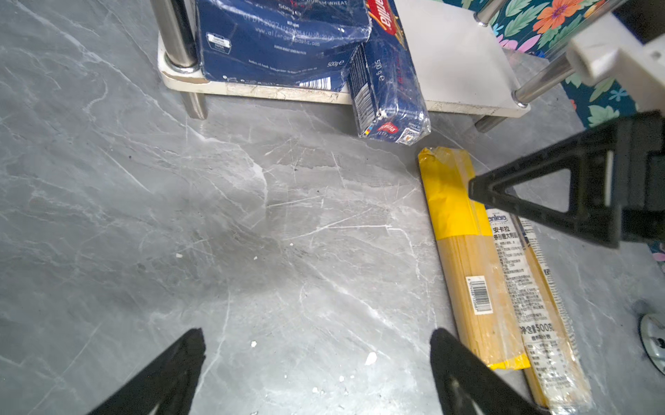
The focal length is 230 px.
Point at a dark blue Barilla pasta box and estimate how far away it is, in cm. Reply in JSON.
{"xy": [389, 101], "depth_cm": 21.1}
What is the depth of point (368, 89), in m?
0.223
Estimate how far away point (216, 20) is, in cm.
16.5
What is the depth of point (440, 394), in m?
0.088
